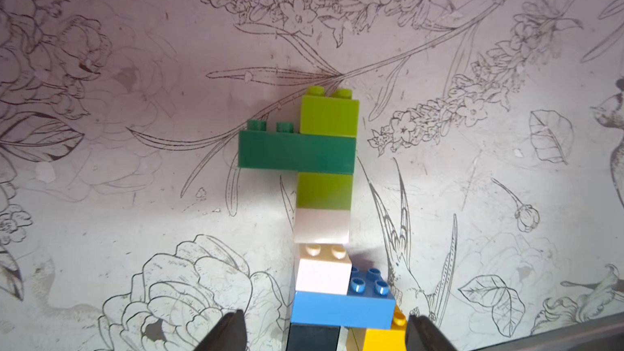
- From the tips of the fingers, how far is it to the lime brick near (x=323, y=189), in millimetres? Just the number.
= 75
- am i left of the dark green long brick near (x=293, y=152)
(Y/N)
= N
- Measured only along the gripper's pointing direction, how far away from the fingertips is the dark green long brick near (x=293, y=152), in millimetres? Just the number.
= 77
